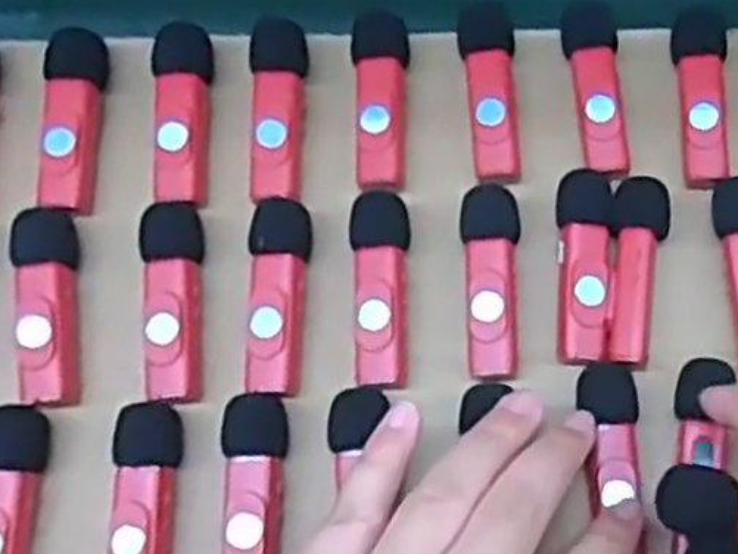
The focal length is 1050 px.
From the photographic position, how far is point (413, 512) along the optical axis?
28.0cm

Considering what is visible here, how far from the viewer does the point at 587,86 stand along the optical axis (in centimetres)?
35.9

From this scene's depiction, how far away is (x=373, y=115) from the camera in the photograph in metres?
0.368

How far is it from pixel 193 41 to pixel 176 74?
14 mm

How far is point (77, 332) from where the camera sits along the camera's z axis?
372 millimetres

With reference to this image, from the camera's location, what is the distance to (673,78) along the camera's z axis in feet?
1.179

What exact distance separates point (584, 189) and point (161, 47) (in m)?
0.153

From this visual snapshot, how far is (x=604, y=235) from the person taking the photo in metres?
0.343

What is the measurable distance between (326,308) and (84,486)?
9.5 cm

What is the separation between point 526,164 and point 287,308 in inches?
3.77

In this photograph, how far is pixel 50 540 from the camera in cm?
35.9

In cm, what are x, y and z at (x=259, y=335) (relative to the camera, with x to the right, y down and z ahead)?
(-3.3, 1.9, 35.2)

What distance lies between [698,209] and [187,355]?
0.174 m

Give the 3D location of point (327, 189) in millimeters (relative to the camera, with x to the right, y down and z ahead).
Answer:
(-12, -30, 377)

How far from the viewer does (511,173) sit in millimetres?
361

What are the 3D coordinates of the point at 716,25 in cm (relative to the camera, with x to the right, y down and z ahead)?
(12.3, -9.0, 35.9)

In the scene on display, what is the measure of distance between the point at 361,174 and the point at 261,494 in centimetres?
11.0

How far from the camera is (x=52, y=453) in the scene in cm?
36.4
